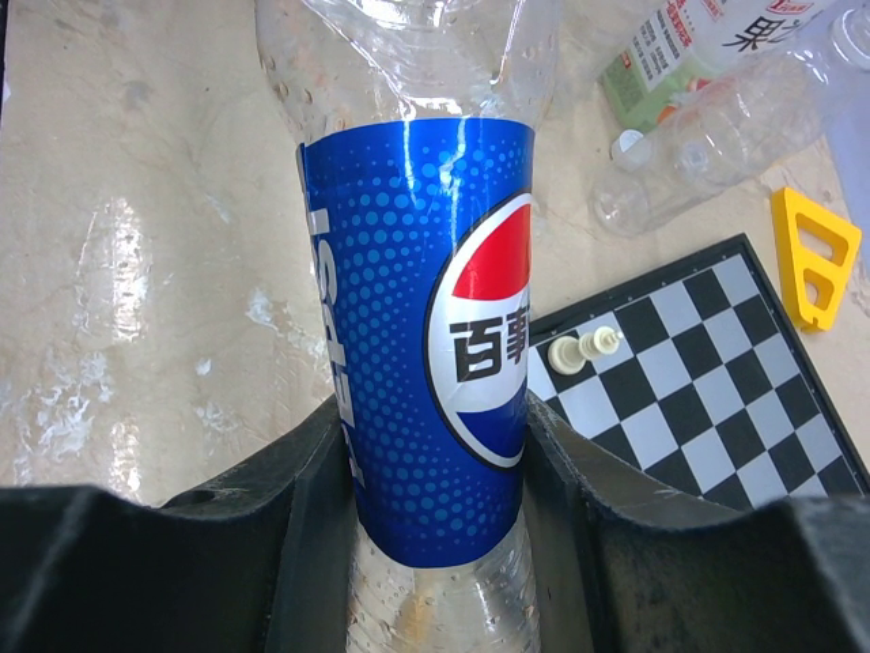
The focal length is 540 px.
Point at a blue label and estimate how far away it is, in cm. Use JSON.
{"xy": [422, 203], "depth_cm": 8.7}
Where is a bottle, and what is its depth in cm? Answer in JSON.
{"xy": [756, 116], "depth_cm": 29.3}
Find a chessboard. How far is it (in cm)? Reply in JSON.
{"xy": [708, 400], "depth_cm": 39.3}
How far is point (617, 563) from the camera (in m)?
0.062
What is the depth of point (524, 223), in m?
0.098
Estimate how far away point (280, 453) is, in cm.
9.6
